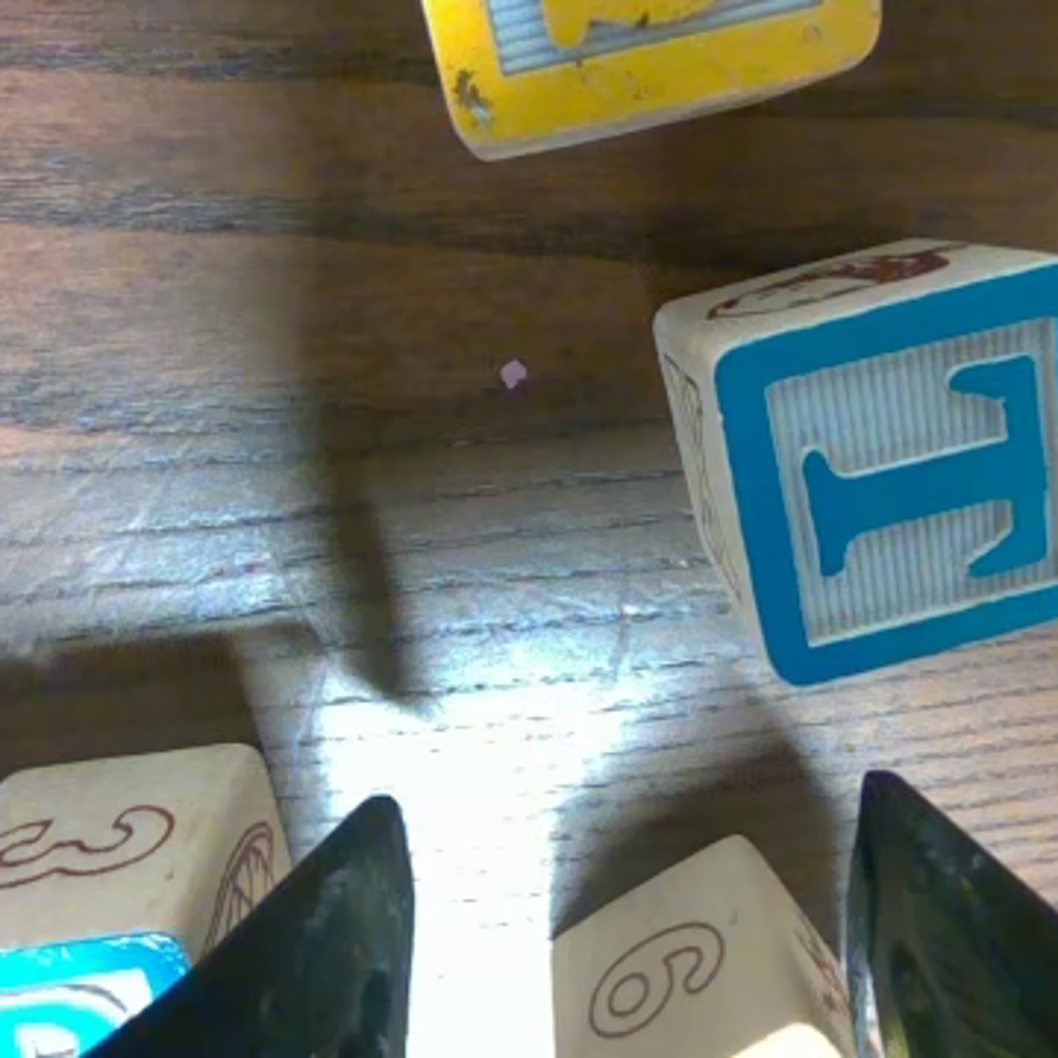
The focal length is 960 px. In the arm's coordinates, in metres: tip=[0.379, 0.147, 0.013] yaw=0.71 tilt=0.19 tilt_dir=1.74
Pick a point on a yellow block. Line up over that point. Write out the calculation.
Yellow block: pixel (571, 72)
Where the gripper would land: (593, 765)
Gap right in the image ≈ -0.003 m
Gap up in the image ≈ 0.071 m
Image right, in the arm's axes = (cos(yaw), sin(yaw)) = (cos(0.71), sin(0.71)) = (0.758, 0.652)
Image up, in the arm's axes = (-sin(yaw), cos(yaw)) = (-0.652, 0.758)
Move = gap right × image right + gap up × image up = -0.003 × (0.758, 0.652) + 0.071 × (-0.652, 0.758) = (-0.049, 0.052) m
Target = tip + move = (0.379, 0.147) + (-0.049, 0.052) = (0.330, 0.199) m
Distance to move = √((-0.049)² + 0.052²) = 0.071 m
Lined up to begin with (within 0.02 m)? 0.071 ≥ 0.02, so no
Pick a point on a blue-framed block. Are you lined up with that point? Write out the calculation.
Blue-framed block: pixel (1027, 468)
Where the gripper would land: (593, 765)
Gap right in the image ≈ 0.033 m
Gap up in the image ≈ 0.043 m
Image right, in the arm's axes = (cos(yaw), sin(yaw)) = (cos(0.71), sin(0.71)) = (0.758, 0.652)
Image up, in the arm's axes = (-sin(yaw), cos(yaw)) = (-0.652, 0.758)
Move = gap right × image right + gap up × image up = 0.033 × (0.758, 0.652) + 0.043 × (-0.652, 0.758) = (-0.003, 0.054) m
Target = tip + move = (0.379, 0.147) + (-0.003, 0.054) = (0.376, 0.201) m
Distance to move = √((-0.003)² + 0.054²) = 0.054 m
Lined up (within 0.02 m)? 0.054 ≥ 0.02, so no
